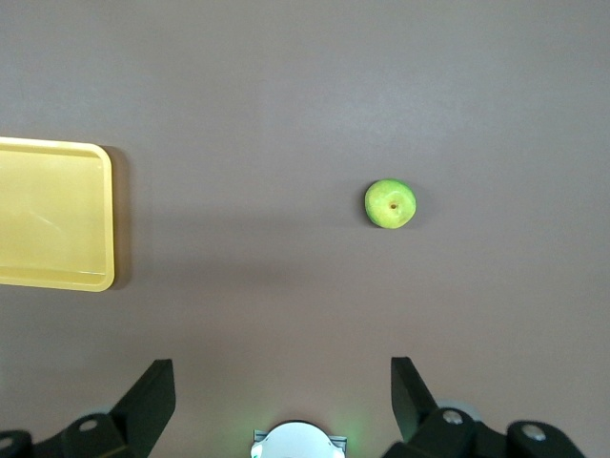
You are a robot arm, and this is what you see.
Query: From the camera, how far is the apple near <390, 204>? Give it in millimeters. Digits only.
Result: 579
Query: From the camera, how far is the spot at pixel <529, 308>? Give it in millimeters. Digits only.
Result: 667
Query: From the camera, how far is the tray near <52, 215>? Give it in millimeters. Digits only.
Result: 669
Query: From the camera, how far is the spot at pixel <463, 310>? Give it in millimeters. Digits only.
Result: 673
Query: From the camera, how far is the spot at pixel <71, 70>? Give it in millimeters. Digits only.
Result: 621
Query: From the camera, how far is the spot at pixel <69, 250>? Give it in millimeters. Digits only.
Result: 681
